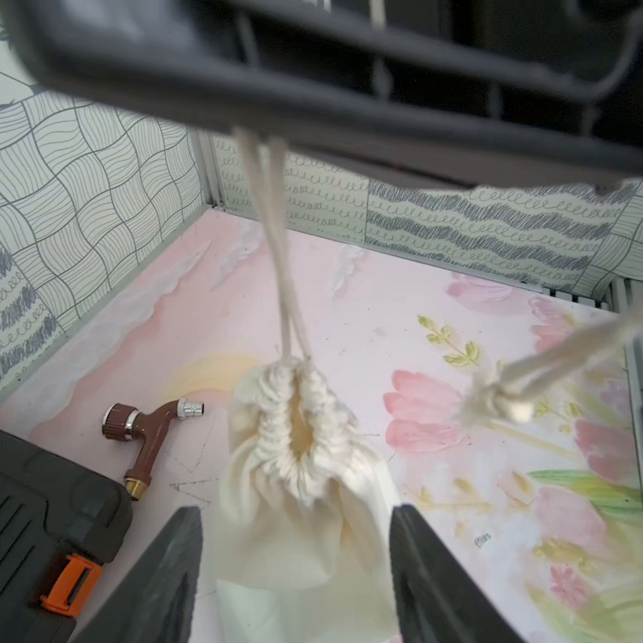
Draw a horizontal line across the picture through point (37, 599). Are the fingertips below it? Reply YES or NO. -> NO
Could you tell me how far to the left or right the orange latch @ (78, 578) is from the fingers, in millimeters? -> 179mm left
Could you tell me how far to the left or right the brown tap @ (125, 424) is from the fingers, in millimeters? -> 191mm left
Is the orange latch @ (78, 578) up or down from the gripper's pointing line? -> down
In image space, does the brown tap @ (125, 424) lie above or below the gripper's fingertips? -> above
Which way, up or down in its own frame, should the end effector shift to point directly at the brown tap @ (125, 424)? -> down
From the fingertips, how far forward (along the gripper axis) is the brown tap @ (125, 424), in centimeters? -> 25.7cm
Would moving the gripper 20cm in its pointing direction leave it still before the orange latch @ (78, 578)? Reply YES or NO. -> NO
